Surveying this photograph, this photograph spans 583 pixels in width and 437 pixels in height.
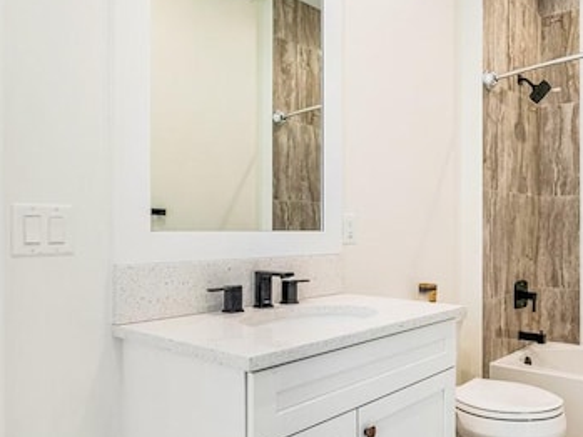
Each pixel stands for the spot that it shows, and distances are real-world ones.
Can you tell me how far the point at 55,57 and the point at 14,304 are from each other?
23.3 inches

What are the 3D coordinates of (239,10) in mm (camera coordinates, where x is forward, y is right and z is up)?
(1912, -160, 681)

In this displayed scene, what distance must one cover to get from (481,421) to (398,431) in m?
0.69

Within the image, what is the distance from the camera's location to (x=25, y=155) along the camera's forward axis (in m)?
1.42

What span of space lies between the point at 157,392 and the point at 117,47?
885 mm

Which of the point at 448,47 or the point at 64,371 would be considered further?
the point at 448,47

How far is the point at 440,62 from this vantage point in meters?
2.61

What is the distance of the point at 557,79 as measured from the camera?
318 centimetres

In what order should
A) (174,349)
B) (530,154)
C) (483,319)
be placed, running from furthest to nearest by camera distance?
(530,154)
(483,319)
(174,349)

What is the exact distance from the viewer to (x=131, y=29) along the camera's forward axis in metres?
1.59

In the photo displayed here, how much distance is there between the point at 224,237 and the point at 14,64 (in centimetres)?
71

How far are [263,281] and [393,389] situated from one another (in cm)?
54

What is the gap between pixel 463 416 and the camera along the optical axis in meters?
2.13

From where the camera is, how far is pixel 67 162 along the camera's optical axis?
1.48 metres

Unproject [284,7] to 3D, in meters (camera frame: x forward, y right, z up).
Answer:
(2.00, -0.01, 0.73)

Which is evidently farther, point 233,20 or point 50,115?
point 233,20

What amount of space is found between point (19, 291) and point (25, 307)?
0.14ft

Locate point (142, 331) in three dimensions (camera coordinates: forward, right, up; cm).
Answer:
(146, -36, -28)

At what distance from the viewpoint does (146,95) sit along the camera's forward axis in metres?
1.62

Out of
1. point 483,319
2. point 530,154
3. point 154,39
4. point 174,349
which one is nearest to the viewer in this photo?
point 174,349

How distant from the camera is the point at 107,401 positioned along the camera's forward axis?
1526mm

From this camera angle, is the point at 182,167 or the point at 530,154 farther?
the point at 530,154

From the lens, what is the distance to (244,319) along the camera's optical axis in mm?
1615
